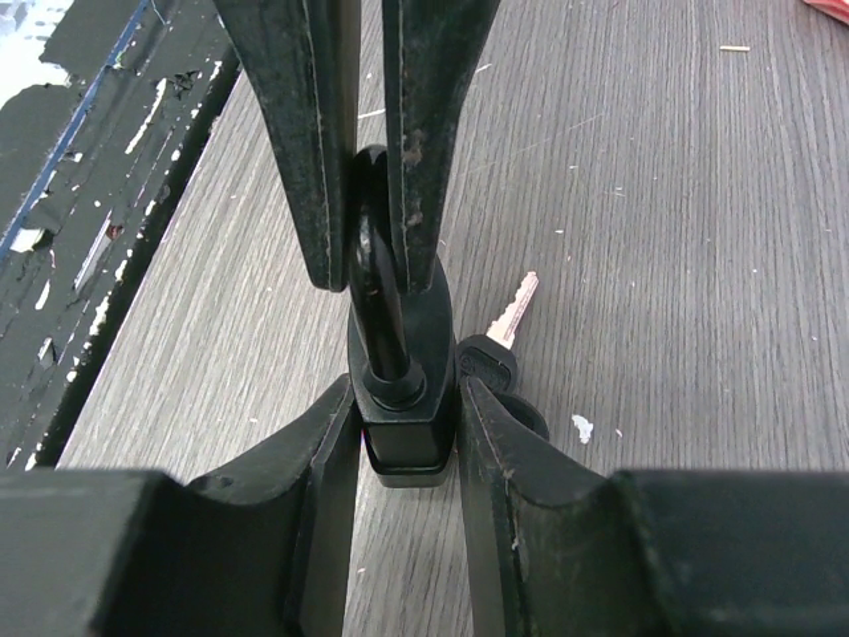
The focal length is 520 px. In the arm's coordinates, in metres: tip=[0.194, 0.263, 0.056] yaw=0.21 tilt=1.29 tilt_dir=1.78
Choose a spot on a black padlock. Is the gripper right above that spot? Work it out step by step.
Black padlock: at (398, 398)
Where the gripper would land: (409, 386)
Gap right in the image ≈ -0.001 m
Gap up in the image ≈ -0.014 m
Image right, in the arm's axes = (cos(yaw), sin(yaw)) = (cos(0.21), sin(0.21)) = (0.978, 0.208)
Image up, in the arm's axes = (-sin(yaw), cos(yaw)) = (-0.208, 0.978)
Move = gap right × image right + gap up × image up = -0.001 × (0.978, 0.208) + (-0.014) × (-0.208, 0.978) = (0.002, -0.014) m
Target = tip + move = (0.194, 0.263) + (0.002, -0.014) = (0.196, 0.249) m
Length of the move = √(0.002² + (-0.014)²) = 0.014 m
Lined up (within 0.02 m)? 0.014 < 0.02, so yes
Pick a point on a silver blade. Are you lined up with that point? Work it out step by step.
Silver blade: at (514, 308)
Where the gripper would land: (409, 386)
Gap right in the image ≈ 0.039 m
Gap up in the image ≈ 0.046 m
Image right, in the arm's axes = (cos(yaw), sin(yaw)) = (cos(0.21), sin(0.21)) = (0.978, 0.208)
Image up, in the arm's axes = (-sin(yaw), cos(yaw)) = (-0.208, 0.978)
Move = gap right × image right + gap up × image up = 0.039 × (0.978, 0.208) + 0.046 × (-0.208, 0.978) = (0.029, 0.053) m
Target = tip + move = (0.194, 0.263) + (0.029, 0.053) = (0.223, 0.316) m
Length of the move = √(0.029² + 0.053²) = 0.060 m
Lined up (within 0.02 m)? 0.060 ≥ 0.02, so no
